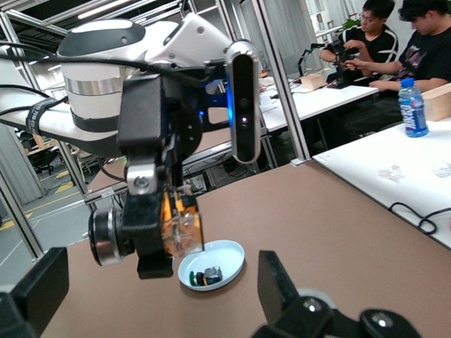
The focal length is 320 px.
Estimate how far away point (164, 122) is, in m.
0.28
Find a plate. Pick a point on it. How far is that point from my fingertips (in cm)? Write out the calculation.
Where the fingertips would meet: at (166, 256), depth ≈ 16.4 cm
Plate: at (225, 254), depth ≈ 87.8 cm
Forward = object depth - fingertip depth = 87.8 - 16.4 = 71.4 cm
Right of the fingertips ≈ 11.3 cm
Down from the fingertips ≈ 25.6 cm
Distance = sqrt(forward^2 + right^2 + down^2) = sqrt(71.4^2 + 11.3^2 + 25.6^2) = 76.7 cm
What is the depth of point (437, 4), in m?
2.11
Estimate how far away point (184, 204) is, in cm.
27.6
